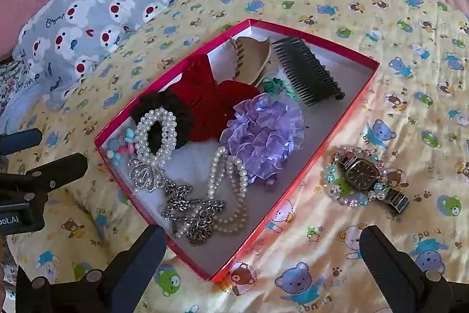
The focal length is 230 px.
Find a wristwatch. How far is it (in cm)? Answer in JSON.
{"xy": [360, 170], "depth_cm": 20.6}
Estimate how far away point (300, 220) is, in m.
0.189
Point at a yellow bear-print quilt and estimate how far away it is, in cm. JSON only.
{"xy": [431, 120], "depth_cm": 22.2}
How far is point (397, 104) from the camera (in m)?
0.244
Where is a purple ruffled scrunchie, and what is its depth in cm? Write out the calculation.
Pixel: (265, 132)
Edges: (235, 155), (299, 107)
Apparent span = sqrt((299 - 235)^2 + (155 - 107)^2) = 80 px
True span: about 6.6 cm
Distance from the camera = focal length * true span / apparent span = 230 * 6.6 / 80 = 19.0 cm
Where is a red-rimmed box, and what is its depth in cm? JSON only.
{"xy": [351, 69], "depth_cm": 26.3}
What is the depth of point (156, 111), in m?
0.229
